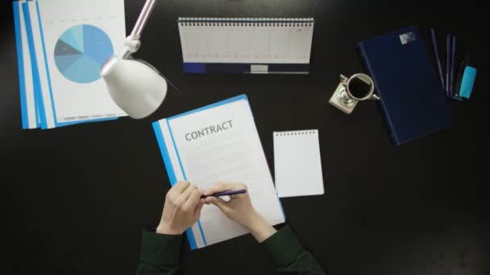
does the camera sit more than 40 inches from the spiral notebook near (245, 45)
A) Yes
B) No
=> B) No
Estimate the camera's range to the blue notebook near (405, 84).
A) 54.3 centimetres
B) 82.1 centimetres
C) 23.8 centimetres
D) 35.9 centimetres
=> B) 82.1 centimetres
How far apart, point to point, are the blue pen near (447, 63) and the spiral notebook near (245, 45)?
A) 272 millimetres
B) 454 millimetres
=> B) 454 millimetres
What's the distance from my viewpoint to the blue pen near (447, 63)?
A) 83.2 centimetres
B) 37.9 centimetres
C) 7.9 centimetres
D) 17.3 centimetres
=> A) 83.2 centimetres
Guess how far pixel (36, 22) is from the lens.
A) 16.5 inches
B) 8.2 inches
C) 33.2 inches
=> C) 33.2 inches
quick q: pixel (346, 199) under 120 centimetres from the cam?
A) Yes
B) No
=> A) Yes
